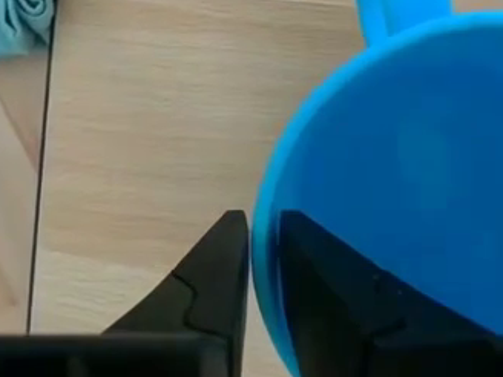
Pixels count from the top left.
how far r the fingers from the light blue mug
roughly 3 in
